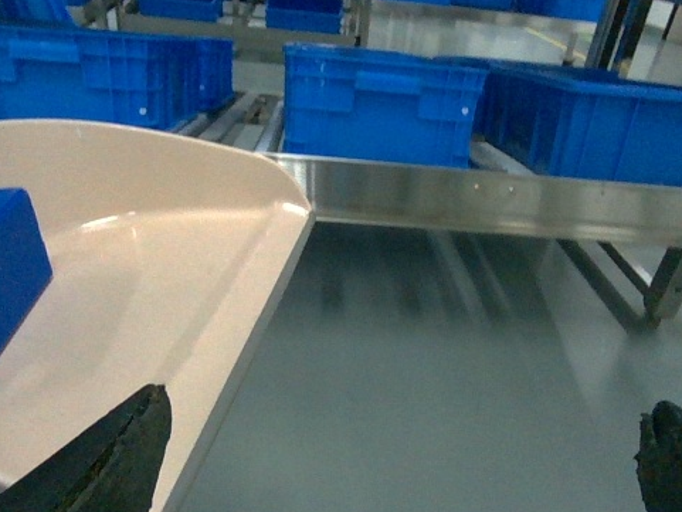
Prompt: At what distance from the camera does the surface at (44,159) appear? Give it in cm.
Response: approximately 30.6 cm

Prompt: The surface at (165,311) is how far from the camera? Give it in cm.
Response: approximately 26.2 cm

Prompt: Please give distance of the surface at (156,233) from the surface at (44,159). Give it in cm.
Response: approximately 7.0 cm

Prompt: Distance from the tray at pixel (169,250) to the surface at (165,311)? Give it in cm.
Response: approximately 5.0 cm

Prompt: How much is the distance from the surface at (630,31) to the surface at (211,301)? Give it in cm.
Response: approximately 156.2 cm

